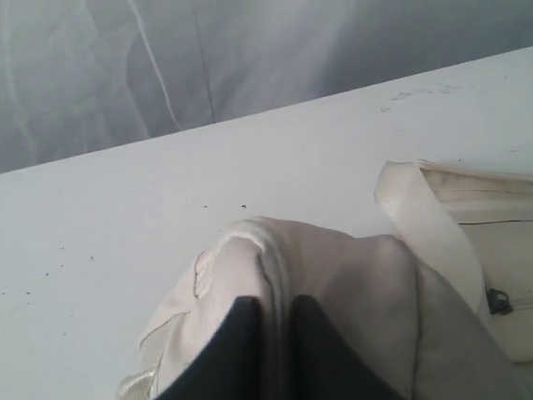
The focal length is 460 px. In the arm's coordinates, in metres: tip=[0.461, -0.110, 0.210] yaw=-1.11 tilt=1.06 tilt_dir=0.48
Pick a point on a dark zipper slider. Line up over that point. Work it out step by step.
Dark zipper slider: pixel (498, 301)
Spot straight below the gripper: (274, 329)
Error right in the image ≈ 0.141 m
Error up in the image ≈ 0.092 m
Image right, in the arm's axes = (cos(yaw), sin(yaw)) = (cos(-1.11), sin(-1.11)) = (0.445, -0.896)
Image up, in the arm's axes = (-sin(yaw), cos(yaw)) = (0.896, 0.445)
Move = error right × image right + error up × image up = 0.141 × (0.445, -0.896) + 0.092 × (0.896, 0.445) = (0.145, -0.085) m
Target = tip + move = (0.461, -0.110) + (0.145, -0.085) = (0.606, -0.195) m
Distance to move = √(0.145² + (-0.085)²) = 0.168 m
Lined up before the move (within 0.02 m)? 0.168 ≥ 0.02, so no
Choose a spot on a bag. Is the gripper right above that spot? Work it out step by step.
Bag: pixel (491, 231)
Spot straight below the gripper: (274, 329)
Error right in the image ≈ 0.152 m
Error up in the image ≈ 0.146 m
Image right, in the arm's axes = (cos(yaw), sin(yaw)) = (cos(-1.11), sin(-1.11)) = (0.445, -0.896)
Image up, in the arm's axes = (-sin(yaw), cos(yaw)) = (0.896, 0.445)
Move = error right × image right + error up × image up = 0.152 × (0.445, -0.896) + 0.146 × (0.896, 0.445) = (0.198, -0.071) m
Target = tip + move = (0.461, -0.110) + (0.198, -0.071) = (0.659, -0.181) m
Distance to move = √(0.198² + (-0.071)²) = 0.210 m
Lined up (within 0.02 m)? 0.210 ≥ 0.02, so no
